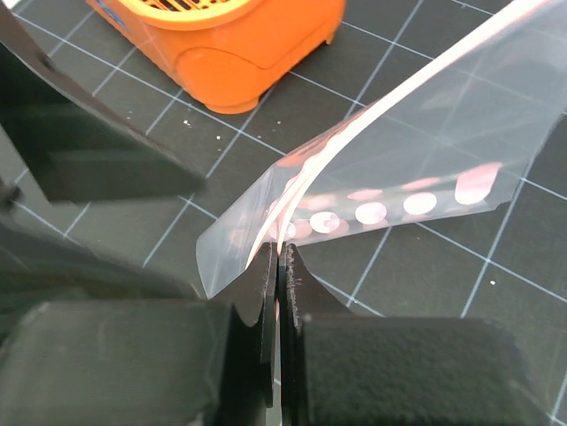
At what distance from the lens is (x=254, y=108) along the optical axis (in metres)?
0.44

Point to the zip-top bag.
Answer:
(416, 169)

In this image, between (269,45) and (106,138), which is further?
(269,45)

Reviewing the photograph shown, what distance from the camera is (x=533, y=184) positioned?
0.39 metres

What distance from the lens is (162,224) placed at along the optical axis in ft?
1.31

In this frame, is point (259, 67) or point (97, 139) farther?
point (259, 67)

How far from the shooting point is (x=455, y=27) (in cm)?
46.5

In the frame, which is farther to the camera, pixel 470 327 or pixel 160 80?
pixel 160 80

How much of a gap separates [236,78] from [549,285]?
38.9 centimetres

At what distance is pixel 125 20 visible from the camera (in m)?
0.37

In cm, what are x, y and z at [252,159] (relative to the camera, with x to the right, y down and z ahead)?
(-3.8, -6.4, 41.9)

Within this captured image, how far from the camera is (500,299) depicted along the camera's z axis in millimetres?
351

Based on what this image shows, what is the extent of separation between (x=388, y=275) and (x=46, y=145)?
0.32 metres

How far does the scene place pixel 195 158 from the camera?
1.389 feet

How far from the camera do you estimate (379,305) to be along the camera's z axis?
0.36 m

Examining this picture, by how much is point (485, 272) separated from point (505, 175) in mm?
119

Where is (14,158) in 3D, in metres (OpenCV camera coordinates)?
(-0.345, -0.069, 0.438)

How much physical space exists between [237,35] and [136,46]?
0.22 meters
